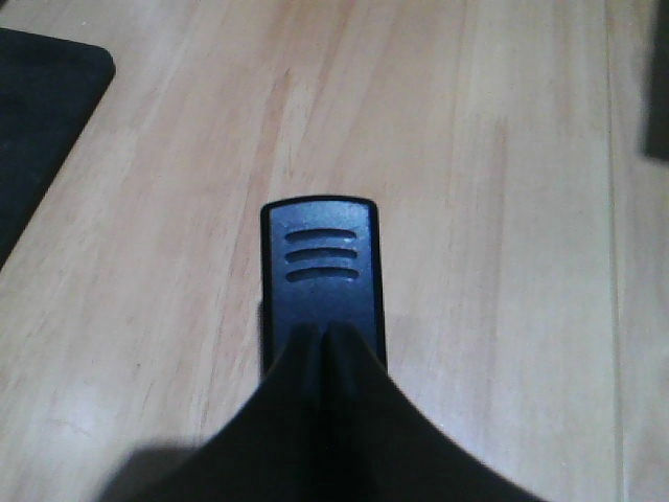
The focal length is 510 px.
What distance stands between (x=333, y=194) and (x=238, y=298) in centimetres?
6.1

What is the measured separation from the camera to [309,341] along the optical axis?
104 mm

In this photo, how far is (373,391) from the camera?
8.6 centimetres

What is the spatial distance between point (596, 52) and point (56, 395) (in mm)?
297

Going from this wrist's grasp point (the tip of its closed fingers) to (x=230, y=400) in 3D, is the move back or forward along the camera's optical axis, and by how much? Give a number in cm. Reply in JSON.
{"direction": "forward", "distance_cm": 7.5}

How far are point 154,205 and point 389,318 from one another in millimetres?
117

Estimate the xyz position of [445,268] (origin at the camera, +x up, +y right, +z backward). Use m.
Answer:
(-0.016, 0.051, -0.215)

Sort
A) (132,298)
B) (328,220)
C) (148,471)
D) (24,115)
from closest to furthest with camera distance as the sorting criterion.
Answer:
(328,220) < (148,471) < (132,298) < (24,115)

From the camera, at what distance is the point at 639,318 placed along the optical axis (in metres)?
0.204

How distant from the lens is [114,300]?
0.705ft

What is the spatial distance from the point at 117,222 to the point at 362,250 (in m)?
0.148

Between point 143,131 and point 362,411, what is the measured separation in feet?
0.705

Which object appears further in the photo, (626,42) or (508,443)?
(626,42)

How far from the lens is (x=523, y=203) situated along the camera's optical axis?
22.8 centimetres

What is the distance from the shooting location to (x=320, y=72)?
0.884 feet

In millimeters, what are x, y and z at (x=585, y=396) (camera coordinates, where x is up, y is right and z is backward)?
(-61, 96, -191)

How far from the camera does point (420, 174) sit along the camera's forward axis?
23.6cm

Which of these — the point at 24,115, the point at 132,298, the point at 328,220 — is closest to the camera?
the point at 328,220

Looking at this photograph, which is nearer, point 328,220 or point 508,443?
point 328,220

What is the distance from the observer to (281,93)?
264 millimetres

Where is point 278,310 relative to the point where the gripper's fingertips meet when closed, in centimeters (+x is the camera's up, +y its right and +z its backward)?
(1.0, -1.1, -0.4)

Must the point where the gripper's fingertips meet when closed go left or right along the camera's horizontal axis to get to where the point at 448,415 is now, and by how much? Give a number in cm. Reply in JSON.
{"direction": "right", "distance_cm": 4.6}

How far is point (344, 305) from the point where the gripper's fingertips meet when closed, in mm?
13

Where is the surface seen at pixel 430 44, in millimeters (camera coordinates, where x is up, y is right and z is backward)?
(98, 57, -276)

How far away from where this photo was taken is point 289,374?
0.299 ft

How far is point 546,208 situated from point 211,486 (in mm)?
203

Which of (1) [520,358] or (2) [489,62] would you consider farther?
(2) [489,62]
